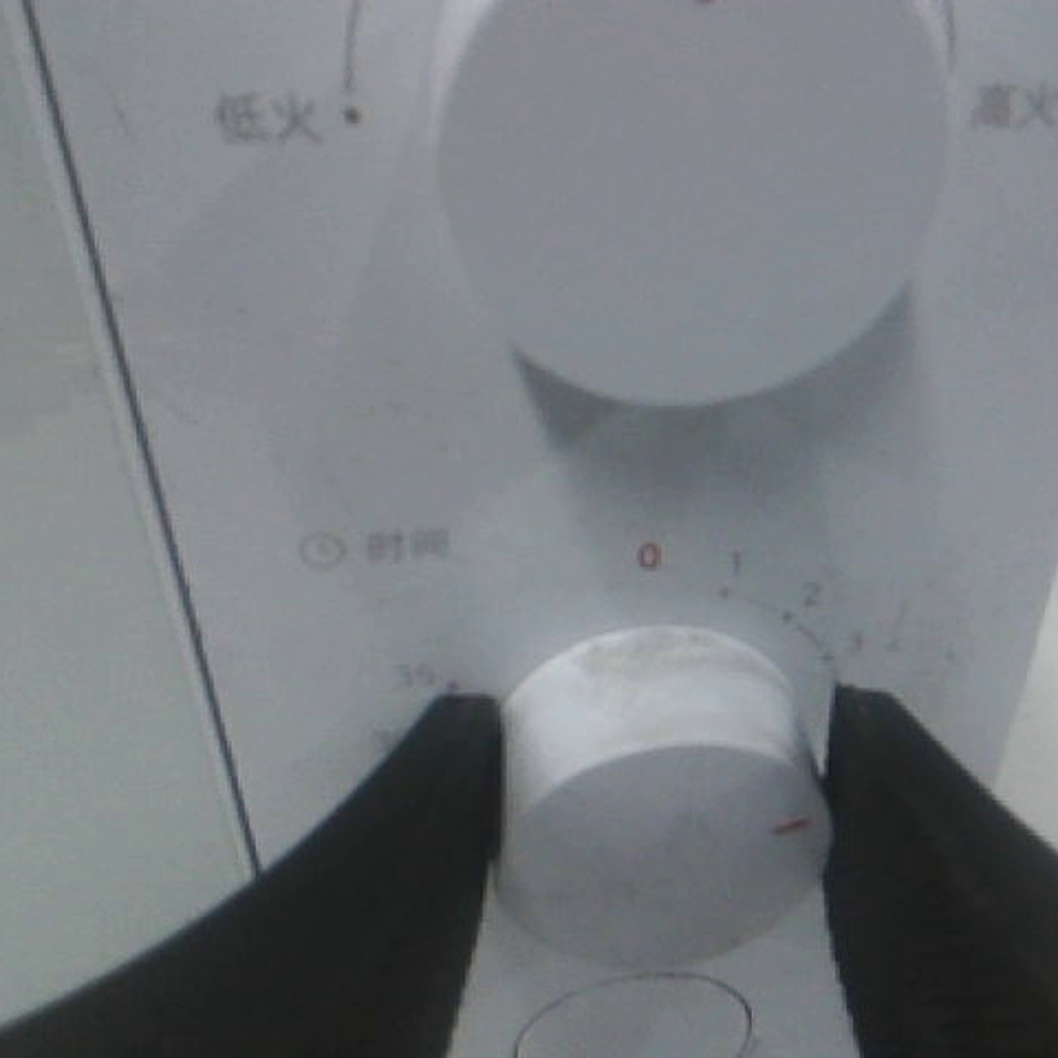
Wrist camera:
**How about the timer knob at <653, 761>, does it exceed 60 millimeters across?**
No.

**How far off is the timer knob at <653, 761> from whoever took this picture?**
10.9 centimeters.

